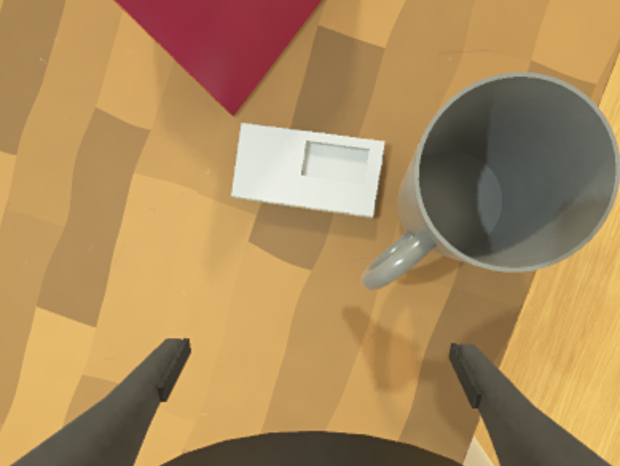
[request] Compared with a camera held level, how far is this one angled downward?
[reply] 84 deg.
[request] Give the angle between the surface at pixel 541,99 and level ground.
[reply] 87 deg.
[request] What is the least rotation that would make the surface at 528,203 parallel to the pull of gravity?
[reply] 4 deg.
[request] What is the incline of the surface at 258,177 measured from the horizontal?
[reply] 0 deg.
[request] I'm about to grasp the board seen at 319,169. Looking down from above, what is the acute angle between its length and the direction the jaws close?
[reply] 8 deg.
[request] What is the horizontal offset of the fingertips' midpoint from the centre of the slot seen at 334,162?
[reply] 0.087m.
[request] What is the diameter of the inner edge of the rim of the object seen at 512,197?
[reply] 0.074m.
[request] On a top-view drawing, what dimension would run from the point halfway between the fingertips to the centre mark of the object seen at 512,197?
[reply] 0.097m.
